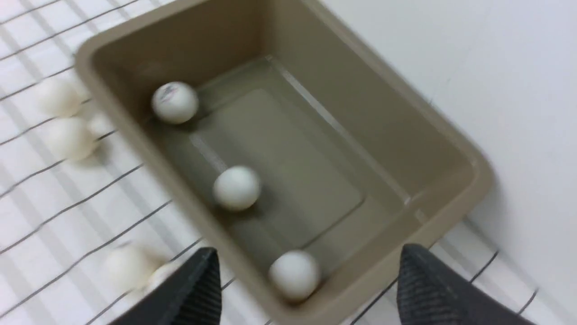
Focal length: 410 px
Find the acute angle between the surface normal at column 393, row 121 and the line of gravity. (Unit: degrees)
80°
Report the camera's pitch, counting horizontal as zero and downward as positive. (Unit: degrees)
62°
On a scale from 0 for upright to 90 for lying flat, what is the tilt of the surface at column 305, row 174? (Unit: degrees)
90°
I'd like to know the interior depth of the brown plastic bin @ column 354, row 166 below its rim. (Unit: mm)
89 millimeters
